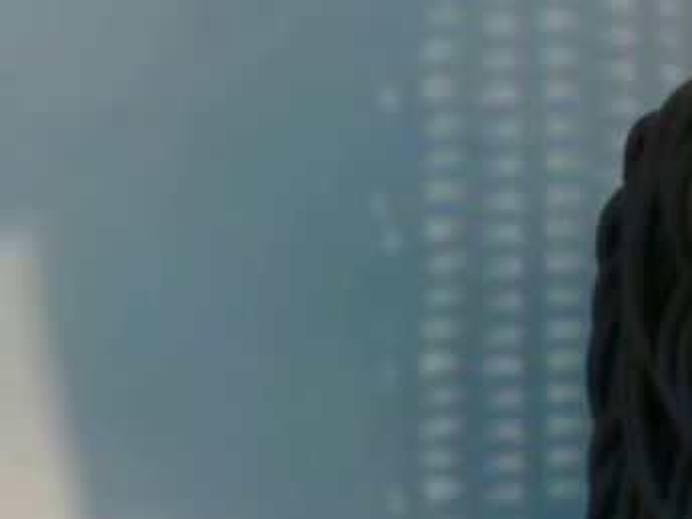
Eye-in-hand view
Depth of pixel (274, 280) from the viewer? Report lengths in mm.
155 mm
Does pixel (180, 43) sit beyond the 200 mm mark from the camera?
No
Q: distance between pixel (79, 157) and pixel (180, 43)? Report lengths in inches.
0.8 in
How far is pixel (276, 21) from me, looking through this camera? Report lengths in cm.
15.1 cm
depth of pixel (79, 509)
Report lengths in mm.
149 mm
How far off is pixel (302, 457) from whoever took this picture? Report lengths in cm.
16.1 cm
